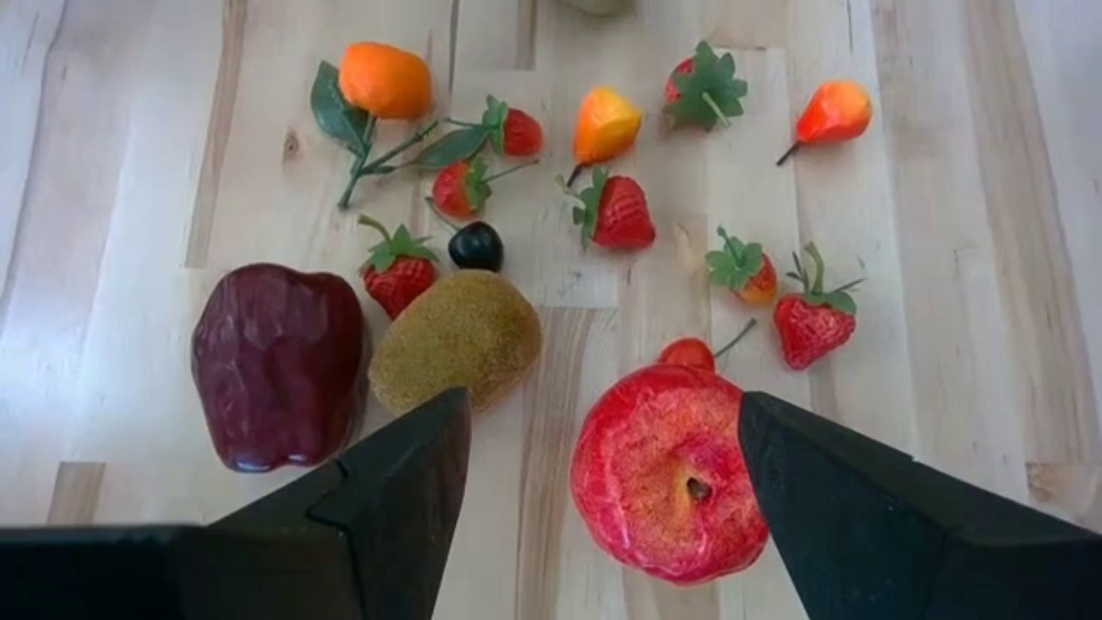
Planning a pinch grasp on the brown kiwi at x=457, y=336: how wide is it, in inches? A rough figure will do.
I'd say 3in.

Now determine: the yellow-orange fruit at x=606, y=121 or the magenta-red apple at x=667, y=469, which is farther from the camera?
That would be the yellow-orange fruit.

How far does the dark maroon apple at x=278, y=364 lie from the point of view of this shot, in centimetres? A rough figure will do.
Estimated at 21cm.

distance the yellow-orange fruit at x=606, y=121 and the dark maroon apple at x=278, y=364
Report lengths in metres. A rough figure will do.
Roughly 0.17m in a straight line.

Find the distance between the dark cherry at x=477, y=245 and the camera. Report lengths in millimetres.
The camera is 253mm from the dark cherry at x=477, y=245.

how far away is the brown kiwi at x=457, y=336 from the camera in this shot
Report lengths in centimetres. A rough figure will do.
Its depth is about 21cm.

